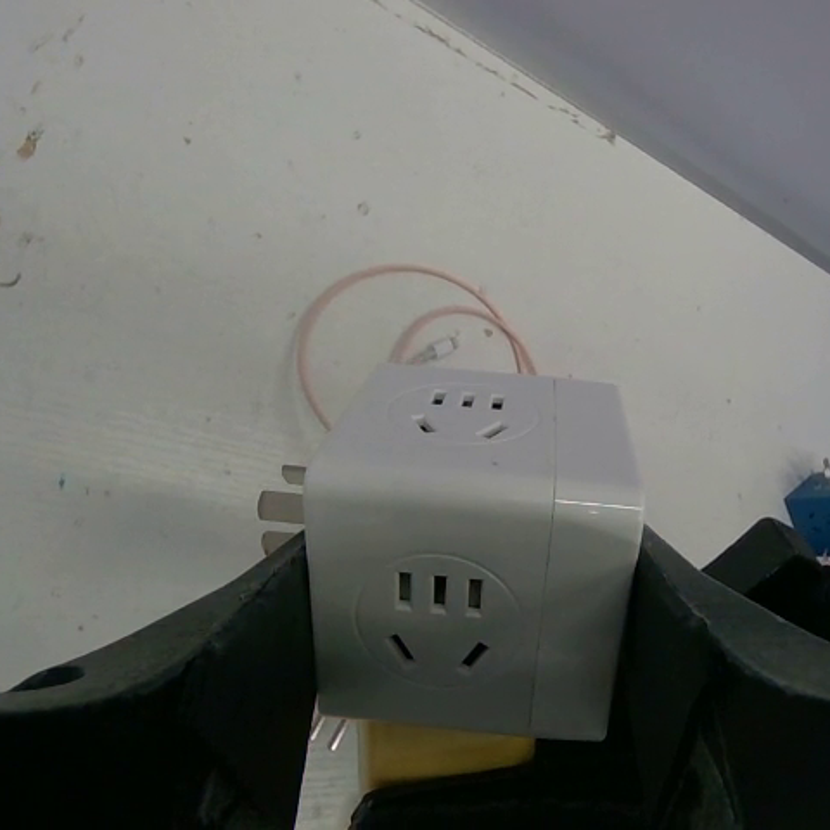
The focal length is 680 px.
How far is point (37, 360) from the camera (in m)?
0.293
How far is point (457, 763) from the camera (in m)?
0.156
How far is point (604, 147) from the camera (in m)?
0.534
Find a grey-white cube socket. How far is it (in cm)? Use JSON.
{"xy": [474, 497], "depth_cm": 11.2}
